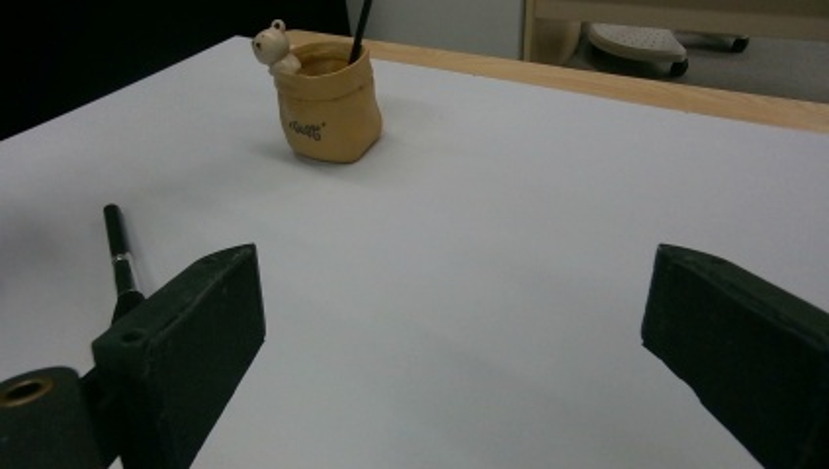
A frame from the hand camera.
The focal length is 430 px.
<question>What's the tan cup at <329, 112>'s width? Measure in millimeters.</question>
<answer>74</answer>
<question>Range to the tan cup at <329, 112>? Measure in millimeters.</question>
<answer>322</answer>
